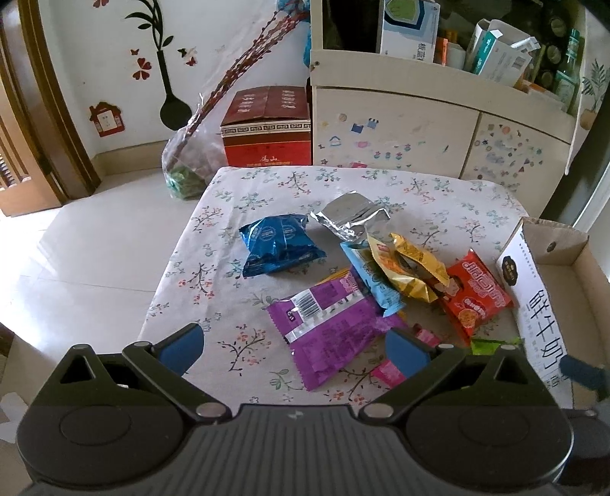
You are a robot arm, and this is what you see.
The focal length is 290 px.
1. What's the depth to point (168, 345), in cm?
10.2 cm
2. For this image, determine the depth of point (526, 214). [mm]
384 mm
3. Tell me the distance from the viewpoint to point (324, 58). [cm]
31.4 cm
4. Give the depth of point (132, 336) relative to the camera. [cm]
58.1 cm
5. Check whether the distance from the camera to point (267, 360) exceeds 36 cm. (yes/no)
no
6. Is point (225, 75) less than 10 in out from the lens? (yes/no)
no
